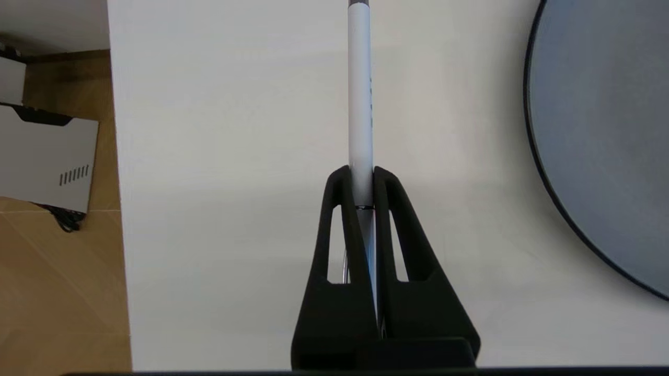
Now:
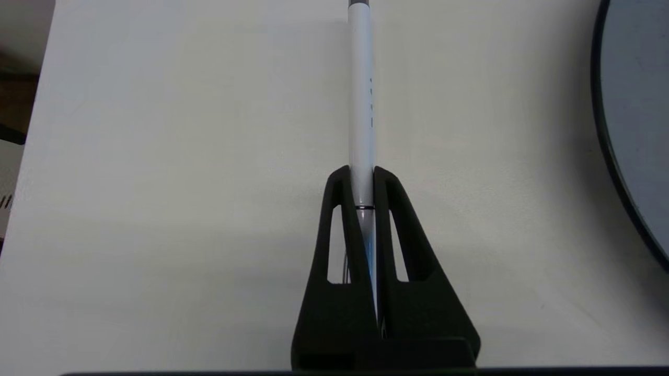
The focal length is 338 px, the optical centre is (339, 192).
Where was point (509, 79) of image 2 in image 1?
[472, 79]
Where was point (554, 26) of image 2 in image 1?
[508, 29]
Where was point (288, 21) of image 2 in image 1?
[294, 47]
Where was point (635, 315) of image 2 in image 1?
[561, 249]
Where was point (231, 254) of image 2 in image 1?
[278, 230]
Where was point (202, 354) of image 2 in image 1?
[269, 296]
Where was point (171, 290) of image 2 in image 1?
[242, 258]
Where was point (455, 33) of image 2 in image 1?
[427, 43]
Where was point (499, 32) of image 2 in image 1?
[463, 39]
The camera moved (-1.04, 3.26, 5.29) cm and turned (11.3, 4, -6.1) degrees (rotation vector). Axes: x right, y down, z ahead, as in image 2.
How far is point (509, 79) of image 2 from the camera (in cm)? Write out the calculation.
Same point in image 1: (472, 79)
Lens distortion: small
Without the rotation = (472, 79) rotated by (-11.3, -4, 6.1) degrees = (448, 164)
Disparity in y = 164 - 79 = 85 px
Pixels from centre = 164 - 192 = -28 px
Depth = (focal length × move down - pixels from centre × move ahead) / disparity = (338 × 3.26 - (-28) × 5.29) / 85 = (1101.88 - (-148.12)) / 85 = 1250 / 85 = 14.7 cm
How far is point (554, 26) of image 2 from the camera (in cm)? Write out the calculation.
Same point in image 1: (508, 29)
Lens distortion: small
Without the rotation = (508, 29) rotated by (-11.3, -4, 6.1) degrees = (481, 124)
Disparity in y = 124 - 26 = 98 px
Pixels from centre = 124 - 192 = -68 px
Depth = (focal length × move down - pixels from centre × move ahead) / disparity = (338 × 3.26 - (-68) × 5.29) / 98 = (1101.88 - (-359.72)) / 98 = 1461.6 / 98 = 14.9 cm
